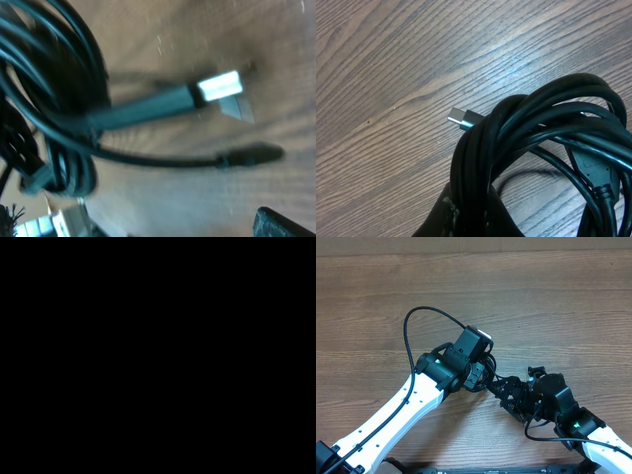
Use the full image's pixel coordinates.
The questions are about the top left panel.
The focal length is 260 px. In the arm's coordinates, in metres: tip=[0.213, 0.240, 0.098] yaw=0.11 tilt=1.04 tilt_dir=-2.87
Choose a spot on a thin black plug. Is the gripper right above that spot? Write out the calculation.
Thin black plug: pixel (251, 154)
Spot straight below the gripper: (312, 131)
Gap right in the picture ~ -0.030 m
Gap up in the picture ~ -0.038 m
Picture right, in the arm's axes = (cos(yaw), sin(yaw)) = (cos(0.11), sin(0.11)) = (0.994, 0.110)
Picture up, in the arm's axes = (-sin(yaw), cos(yaw)) = (-0.110, 0.994)
Move = gap right * picture right + gap up * picture up = -0.030 * (0.994, 0.110) + (-0.038) * (-0.110, 0.994) = (-0.026, -0.041) m
Target = tip + move = (0.213, 0.240) + (-0.026, -0.041) = (0.187, 0.199) m
Length of the move = sqrt((-0.026)**2 + (-0.041)**2) = 0.049 m
Lined up (within 0.02 m)? 0.049 >= 0.02, so no
